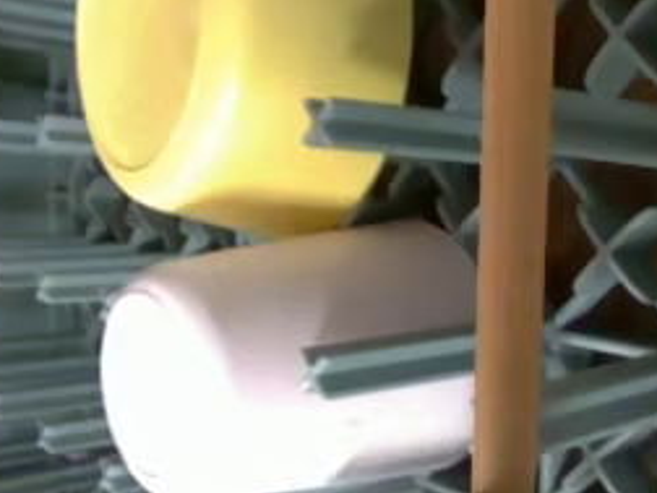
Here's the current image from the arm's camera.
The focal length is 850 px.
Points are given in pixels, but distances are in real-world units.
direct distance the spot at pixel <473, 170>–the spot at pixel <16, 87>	31.7 centimetres
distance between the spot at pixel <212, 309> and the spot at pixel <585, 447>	9.8 centimetres
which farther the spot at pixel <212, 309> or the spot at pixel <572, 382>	the spot at pixel <212, 309>
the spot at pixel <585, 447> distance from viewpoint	20.8 centimetres
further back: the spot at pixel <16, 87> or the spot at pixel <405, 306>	the spot at pixel <16, 87>
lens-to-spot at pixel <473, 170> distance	25.5 centimetres
